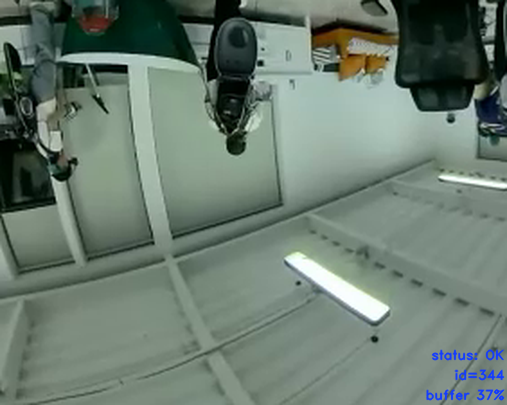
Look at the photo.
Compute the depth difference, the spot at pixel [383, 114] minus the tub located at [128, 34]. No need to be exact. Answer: 2.4 metres farther.
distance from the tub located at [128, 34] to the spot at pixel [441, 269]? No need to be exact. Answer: Just about 3.6 metres.
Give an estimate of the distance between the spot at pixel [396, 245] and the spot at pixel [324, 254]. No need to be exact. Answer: Somewhere around 0.9 metres.
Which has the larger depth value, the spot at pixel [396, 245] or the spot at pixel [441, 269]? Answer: The spot at pixel [396, 245] is the farther one.
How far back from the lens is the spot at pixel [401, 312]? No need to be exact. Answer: I'd say 2.2 metres.
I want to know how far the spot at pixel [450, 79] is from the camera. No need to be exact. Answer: Roughly 1.1 metres from the viewpoint.
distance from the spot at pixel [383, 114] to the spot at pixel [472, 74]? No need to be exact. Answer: Somewhere around 3.8 metres.
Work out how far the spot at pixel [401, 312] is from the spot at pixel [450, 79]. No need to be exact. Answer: 2.1 metres
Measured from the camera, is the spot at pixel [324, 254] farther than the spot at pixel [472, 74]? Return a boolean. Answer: true
